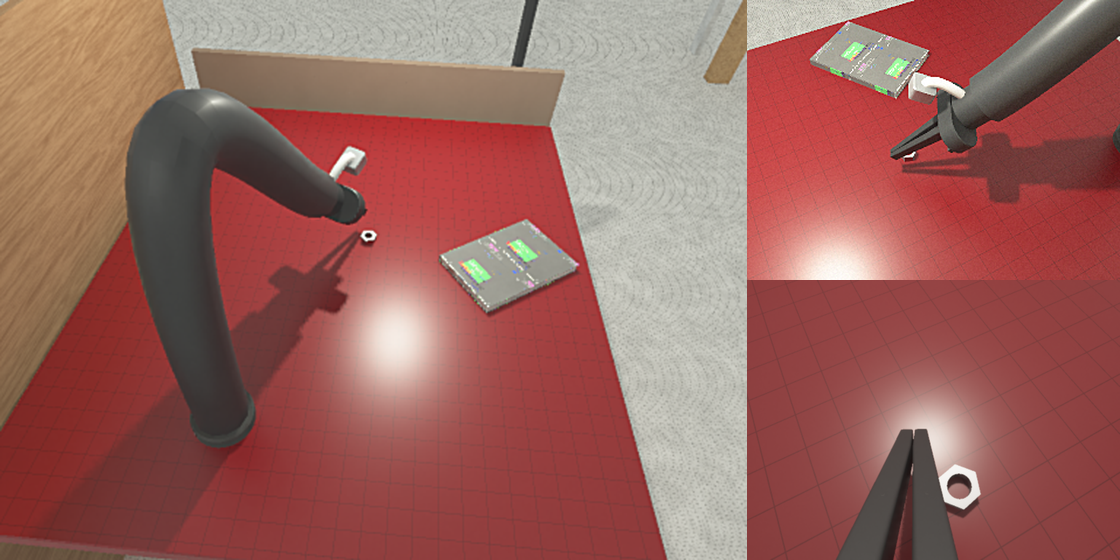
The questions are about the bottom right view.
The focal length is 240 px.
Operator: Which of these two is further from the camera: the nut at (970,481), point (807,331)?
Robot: Point (807,331).
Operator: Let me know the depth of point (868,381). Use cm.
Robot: Roughly 20.8 centimetres from the viewpoint.
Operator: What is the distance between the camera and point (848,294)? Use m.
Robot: Estimated at 0.250 metres.
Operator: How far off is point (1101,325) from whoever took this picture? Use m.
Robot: Somewhere near 0.231 metres.
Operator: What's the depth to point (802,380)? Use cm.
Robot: 20.9 centimetres from the camera.
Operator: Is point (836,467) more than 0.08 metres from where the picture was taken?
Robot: yes
